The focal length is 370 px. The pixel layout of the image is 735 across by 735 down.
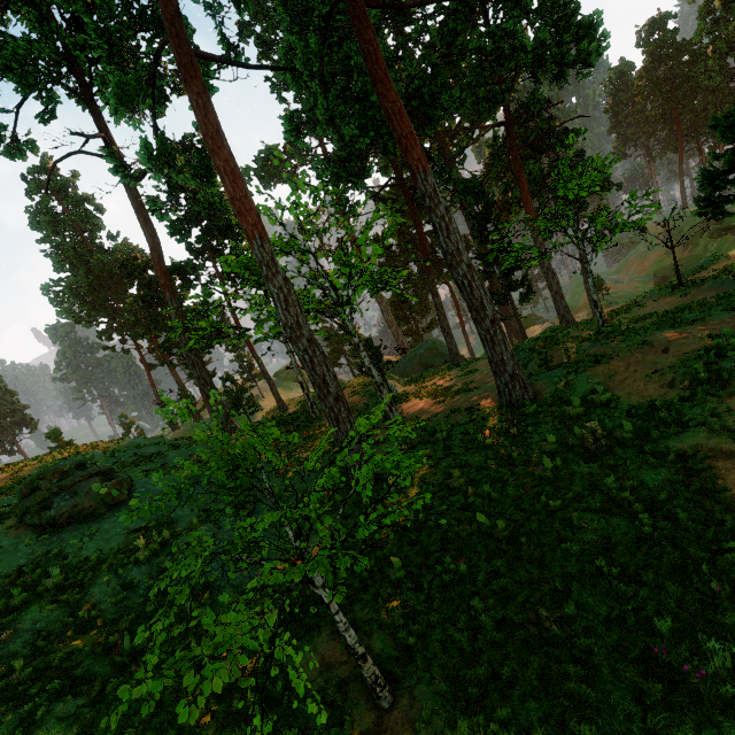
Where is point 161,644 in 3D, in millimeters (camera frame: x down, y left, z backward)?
(6079, 4518, -8055)

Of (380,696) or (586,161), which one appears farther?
(586,161)

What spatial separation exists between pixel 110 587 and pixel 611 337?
1837 cm

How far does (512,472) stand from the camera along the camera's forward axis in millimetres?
10070

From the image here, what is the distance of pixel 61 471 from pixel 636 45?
9014 cm

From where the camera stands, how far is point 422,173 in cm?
1280

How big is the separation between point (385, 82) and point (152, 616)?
17.4m

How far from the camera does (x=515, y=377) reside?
13.5m

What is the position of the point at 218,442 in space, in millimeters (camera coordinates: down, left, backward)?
(943, 1864, -4605)

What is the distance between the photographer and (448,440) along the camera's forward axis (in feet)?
44.9

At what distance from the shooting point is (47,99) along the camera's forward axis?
15.9 metres

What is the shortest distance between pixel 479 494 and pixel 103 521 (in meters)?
11.6

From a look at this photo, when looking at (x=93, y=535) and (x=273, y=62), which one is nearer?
(x=93, y=535)

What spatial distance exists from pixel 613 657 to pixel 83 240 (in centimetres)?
7119

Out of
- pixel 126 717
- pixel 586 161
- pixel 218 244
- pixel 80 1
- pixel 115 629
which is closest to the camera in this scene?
pixel 126 717

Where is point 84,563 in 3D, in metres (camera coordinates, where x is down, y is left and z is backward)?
(5.50, 7.96, -10.33)

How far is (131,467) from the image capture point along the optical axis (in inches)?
664

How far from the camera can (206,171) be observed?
1486 cm

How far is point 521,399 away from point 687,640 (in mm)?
9232

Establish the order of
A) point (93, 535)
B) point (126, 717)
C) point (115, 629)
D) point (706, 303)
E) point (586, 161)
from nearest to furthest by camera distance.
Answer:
point (126, 717) → point (115, 629) → point (93, 535) → point (706, 303) → point (586, 161)

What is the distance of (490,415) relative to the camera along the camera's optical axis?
1395 centimetres

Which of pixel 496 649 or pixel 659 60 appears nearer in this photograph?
pixel 496 649

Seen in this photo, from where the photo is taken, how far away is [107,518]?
11758 millimetres
